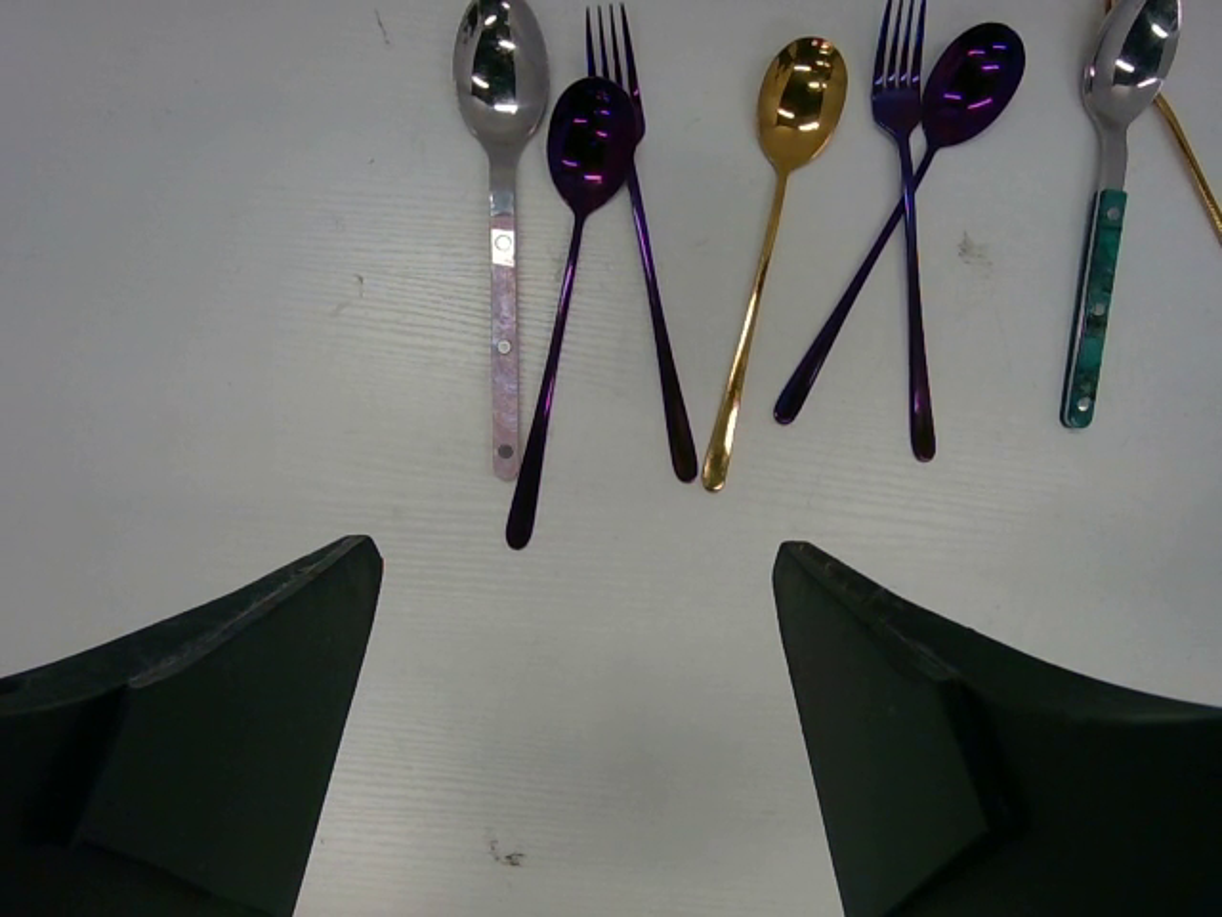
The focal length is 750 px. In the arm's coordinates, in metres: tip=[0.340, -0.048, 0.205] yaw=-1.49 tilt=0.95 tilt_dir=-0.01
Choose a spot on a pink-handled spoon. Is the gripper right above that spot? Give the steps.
Pink-handled spoon: pixel (503, 285)
Going straight down, the gripper lands at: (544, 533)
Error right in the image: about -0.020 m
Error up in the image: about 0.109 m
Image right, in the arm's axes = (cos(yaw), sin(yaw)) = (cos(-1.49), sin(-1.49)) = (0.081, -0.997)
Image up, in the arm's axes = (-sin(yaw), cos(yaw)) = (0.997, 0.081)
Move = error right * image right + error up * image up = -0.020 * (0.081, -0.997) + 0.109 * (0.997, 0.081) = (0.107, 0.029) m
Goal = tip + move = (0.340, -0.048) + (0.107, 0.029) = (0.447, -0.019) m
Distance to move = sqrt(0.107^2 + 0.029^2) = 0.111 m
Lined up (within 0.02 m)? 0.111 >= 0.02, so no
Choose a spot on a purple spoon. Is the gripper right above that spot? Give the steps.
Purple spoon: pixel (558, 325)
Going straight down, the gripper lands at: (544, 533)
Error right in the image: about 0.006 m
Error up in the image: about 0.093 m
Image right, in the arm's axes = (cos(yaw), sin(yaw)) = (cos(-1.49), sin(-1.49)) = (0.081, -0.997)
Image up, in the arm's axes = (-sin(yaw), cos(yaw)) = (0.997, 0.081)
Move = error right * image right + error up * image up = 0.006 * (0.081, -0.997) + 0.093 * (0.997, 0.081) = (0.093, 0.002) m
Goal = tip + move = (0.340, -0.048) + (0.093, 0.002) = (0.433, -0.046) m
Distance to move = sqrt(0.093^2 + 0.002^2) = 0.093 m
Lined up (within 0.02 m)? 0.093 >= 0.02, so no
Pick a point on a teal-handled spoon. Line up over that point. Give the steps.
Teal-handled spoon: pixel (1095, 285)
Going straight down, the gripper lands at: (544, 533)
Error right in the image: about 0.258 m
Error up in the image: about 0.117 m
Image right, in the arm's axes = (cos(yaw), sin(yaw)) = (cos(-1.49), sin(-1.49)) = (0.081, -0.997)
Image up, in the arm's axes = (-sin(yaw), cos(yaw)) = (0.997, 0.081)
Move = error right * image right + error up * image up = 0.258 * (0.081, -0.997) + 0.117 * (0.997, 0.081) = (0.138, -0.248) m
Goal = tip + move = (0.340, -0.048) + (0.138, -0.248) = (0.478, -0.296) m
Distance to move = sqrt(0.138^2 + (-0.248)^2) = 0.284 m
Already lined up (within 0.02 m)? 0.284 >= 0.02, so no
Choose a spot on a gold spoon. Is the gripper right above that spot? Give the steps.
Gold spoon: pixel (762, 285)
Going straight down, the gripper lands at: (544, 533)
Error right in the image: about 0.100 m
Error up in the image: about 0.114 m
Image right, in the arm's axes = (cos(yaw), sin(yaw)) = (cos(-1.49), sin(-1.49)) = (0.081, -0.997)
Image up, in the arm's axes = (-sin(yaw), cos(yaw)) = (0.997, 0.081)
Move = error right * image right + error up * image up = 0.100 * (0.081, -0.997) + 0.114 * (0.997, 0.081) = (0.122, -0.090) m
Goal = tip + move = (0.340, -0.048) + (0.122, -0.090) = (0.462, -0.138) m
Distance to move = sqrt(0.122^2 + (-0.090)^2) = 0.152 m
Lined up (within 0.02 m)? 0.152 >= 0.02, so no
